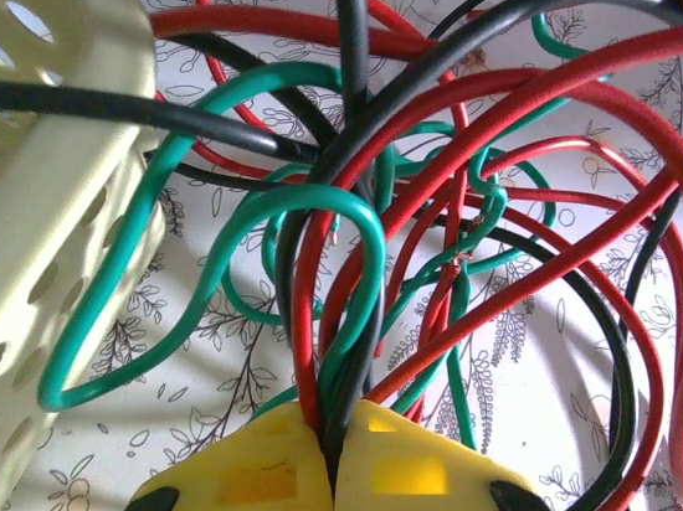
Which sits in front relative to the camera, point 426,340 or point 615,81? point 426,340
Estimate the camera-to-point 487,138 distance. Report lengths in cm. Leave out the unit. 7.0
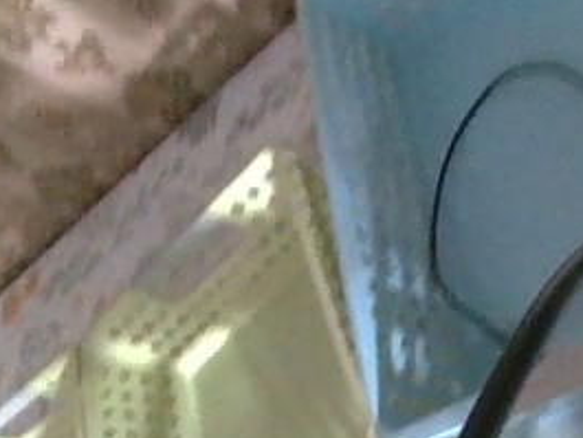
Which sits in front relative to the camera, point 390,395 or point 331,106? point 390,395
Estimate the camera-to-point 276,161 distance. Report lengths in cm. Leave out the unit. 47.6
